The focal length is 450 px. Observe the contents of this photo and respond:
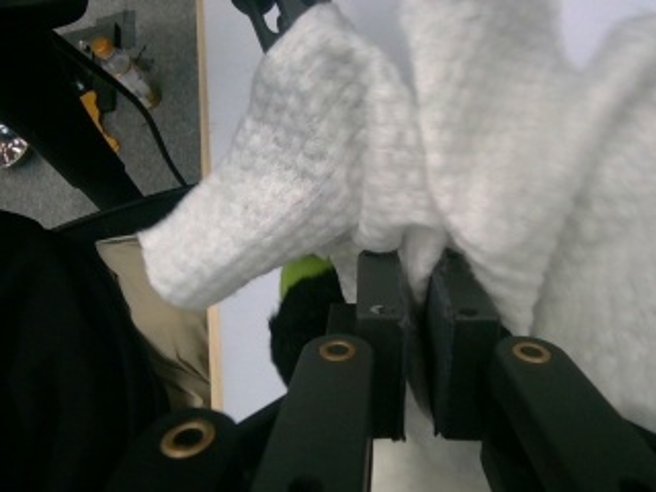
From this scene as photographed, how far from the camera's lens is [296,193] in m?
0.084

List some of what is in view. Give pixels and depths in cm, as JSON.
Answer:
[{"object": "white tissue", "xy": [501, 154], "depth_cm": 8.0}]

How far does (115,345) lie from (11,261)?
0.293 ft

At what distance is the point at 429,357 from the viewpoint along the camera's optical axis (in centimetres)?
8.8

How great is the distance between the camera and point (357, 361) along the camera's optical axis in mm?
67

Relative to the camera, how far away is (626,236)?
81 mm

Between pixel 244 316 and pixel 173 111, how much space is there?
1066 millimetres

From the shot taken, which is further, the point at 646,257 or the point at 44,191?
the point at 44,191

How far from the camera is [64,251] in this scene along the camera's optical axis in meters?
0.354

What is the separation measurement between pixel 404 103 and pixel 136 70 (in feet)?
3.955

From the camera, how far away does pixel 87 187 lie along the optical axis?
0.524 meters

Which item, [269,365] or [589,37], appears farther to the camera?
[589,37]

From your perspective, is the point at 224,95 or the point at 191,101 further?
the point at 191,101

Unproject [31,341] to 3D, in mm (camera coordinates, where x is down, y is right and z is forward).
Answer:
(60, -185, 292)

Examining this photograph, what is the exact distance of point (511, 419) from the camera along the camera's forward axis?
0.202ft

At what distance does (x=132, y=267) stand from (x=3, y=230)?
0.087 metres

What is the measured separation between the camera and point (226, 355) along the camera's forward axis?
23.2 cm

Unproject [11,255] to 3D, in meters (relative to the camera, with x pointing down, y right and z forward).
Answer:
(0.006, -0.216, 0.321)
